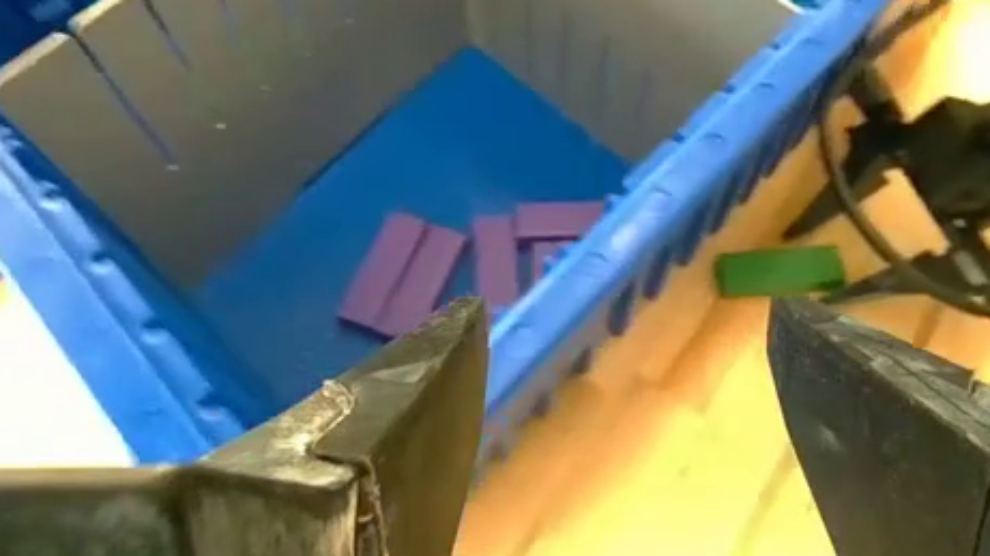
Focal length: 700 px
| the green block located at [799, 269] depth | 43.0 centimetres |
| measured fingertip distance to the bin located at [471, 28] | 43.1 centimetres |
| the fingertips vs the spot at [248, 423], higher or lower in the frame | higher |
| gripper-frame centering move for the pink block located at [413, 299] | left by 10.6 centimetres and down by 13.5 centimetres |
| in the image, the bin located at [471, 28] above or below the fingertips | above |
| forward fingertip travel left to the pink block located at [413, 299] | 27.0 centimetres |
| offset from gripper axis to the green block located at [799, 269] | right by 12.8 centimetres and down by 12.7 centimetres |
